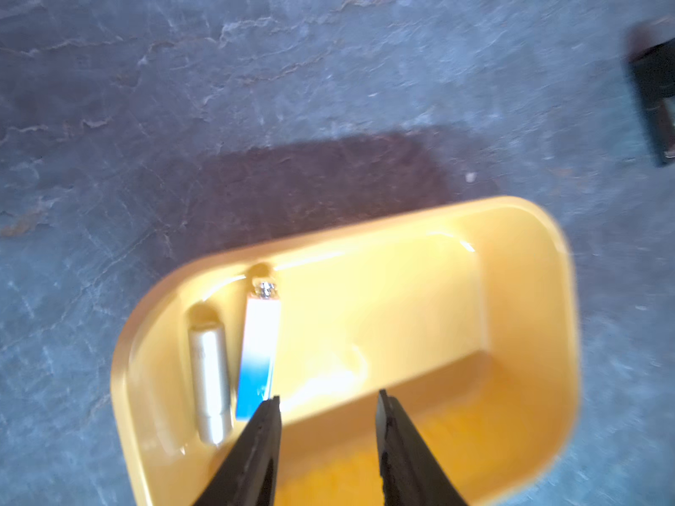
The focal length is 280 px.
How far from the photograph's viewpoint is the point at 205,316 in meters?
0.176

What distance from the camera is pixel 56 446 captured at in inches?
6.39

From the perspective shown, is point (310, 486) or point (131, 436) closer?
point (131, 436)

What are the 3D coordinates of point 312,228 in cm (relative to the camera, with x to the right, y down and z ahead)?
(-1.8, -1.6, 19.8)

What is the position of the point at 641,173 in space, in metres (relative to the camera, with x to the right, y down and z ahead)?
(0.295, -0.073, 0.285)

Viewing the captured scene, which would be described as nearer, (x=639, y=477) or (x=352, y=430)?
(x=352, y=430)

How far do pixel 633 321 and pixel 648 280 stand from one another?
4.2cm

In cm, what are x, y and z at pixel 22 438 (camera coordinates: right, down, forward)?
(-18.1, 10.0, 15.7)

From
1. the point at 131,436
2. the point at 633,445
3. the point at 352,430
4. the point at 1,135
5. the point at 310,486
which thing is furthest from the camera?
the point at 633,445

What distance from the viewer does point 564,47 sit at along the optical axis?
24.8cm

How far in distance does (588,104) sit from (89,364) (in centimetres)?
42.7

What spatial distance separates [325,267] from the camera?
0.197m

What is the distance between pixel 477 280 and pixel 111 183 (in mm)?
263

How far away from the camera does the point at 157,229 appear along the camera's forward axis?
0.171 meters

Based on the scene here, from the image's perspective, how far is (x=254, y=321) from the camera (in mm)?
168

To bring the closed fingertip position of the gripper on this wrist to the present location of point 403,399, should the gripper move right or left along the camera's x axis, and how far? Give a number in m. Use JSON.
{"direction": "right", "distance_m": 0.054}

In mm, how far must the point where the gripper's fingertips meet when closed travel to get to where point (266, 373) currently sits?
89

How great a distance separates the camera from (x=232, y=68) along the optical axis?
17.6 cm

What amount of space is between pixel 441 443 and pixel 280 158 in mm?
219

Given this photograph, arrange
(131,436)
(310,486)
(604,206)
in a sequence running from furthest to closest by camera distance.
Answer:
1. (604,206)
2. (310,486)
3. (131,436)

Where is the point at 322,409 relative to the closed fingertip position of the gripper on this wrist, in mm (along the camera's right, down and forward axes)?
(-8, 55, 109)

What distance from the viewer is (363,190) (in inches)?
8.14

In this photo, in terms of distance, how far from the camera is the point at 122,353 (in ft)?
0.366

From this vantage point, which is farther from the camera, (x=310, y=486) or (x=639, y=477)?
(x=639, y=477)

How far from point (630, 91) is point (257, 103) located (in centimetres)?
34.1

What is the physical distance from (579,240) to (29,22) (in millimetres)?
420

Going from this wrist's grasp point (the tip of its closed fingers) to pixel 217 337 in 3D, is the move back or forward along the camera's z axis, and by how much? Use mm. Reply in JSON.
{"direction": "forward", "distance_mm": 70}
